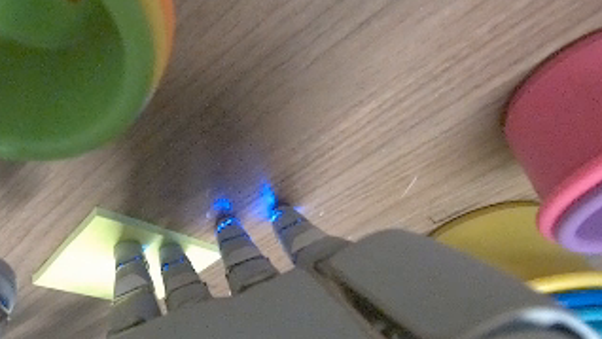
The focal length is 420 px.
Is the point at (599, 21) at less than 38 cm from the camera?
yep
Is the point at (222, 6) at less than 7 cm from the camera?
nope
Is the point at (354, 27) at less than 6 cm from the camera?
nope
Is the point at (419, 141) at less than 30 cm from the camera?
yep
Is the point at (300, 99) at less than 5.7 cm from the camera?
nope
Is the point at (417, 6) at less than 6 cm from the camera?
nope
